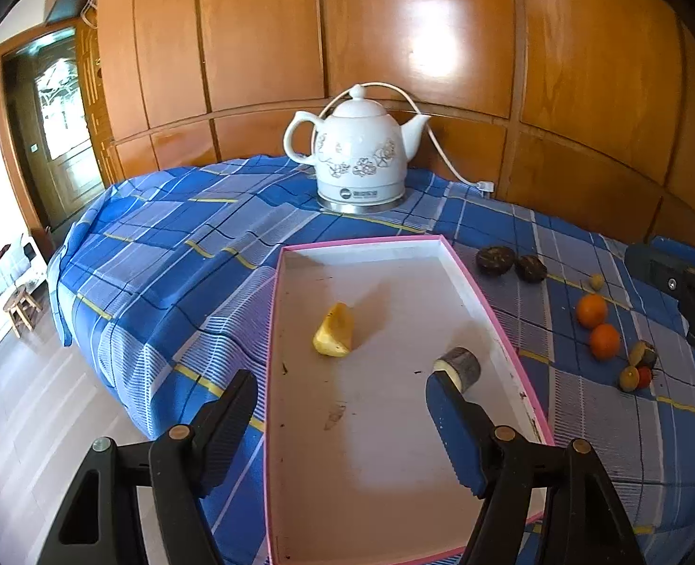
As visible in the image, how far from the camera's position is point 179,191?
1.960 feet

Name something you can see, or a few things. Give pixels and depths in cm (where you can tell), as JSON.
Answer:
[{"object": "kettle", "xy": [360, 157], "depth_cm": 38.1}, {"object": "tray", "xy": [494, 312]}, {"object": "dark-skinned stub", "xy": [459, 371], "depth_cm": 18.3}]

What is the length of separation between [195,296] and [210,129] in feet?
2.186

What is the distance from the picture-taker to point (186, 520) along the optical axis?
0.037 m

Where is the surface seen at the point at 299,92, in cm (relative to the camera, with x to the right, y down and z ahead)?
(-10.4, -43.0, 54.3)

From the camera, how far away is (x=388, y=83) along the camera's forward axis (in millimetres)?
465

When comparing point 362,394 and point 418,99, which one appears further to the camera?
point 418,99

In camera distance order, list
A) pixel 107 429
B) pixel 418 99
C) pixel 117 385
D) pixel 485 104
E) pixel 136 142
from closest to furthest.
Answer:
pixel 117 385, pixel 485 104, pixel 418 99, pixel 107 429, pixel 136 142

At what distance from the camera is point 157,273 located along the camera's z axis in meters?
0.320

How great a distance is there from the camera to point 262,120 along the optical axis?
0.623 metres

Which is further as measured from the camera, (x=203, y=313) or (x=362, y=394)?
(x=203, y=313)

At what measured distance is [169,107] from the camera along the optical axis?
679 mm

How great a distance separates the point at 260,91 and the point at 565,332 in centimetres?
75.5

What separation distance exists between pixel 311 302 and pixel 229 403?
0.201 metres

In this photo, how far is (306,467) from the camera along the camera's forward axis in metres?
0.163

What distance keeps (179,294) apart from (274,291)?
11.5 centimetres

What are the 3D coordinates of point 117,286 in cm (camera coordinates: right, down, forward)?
(-33.4, 0.2, 32.3)

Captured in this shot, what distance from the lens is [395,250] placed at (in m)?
0.326
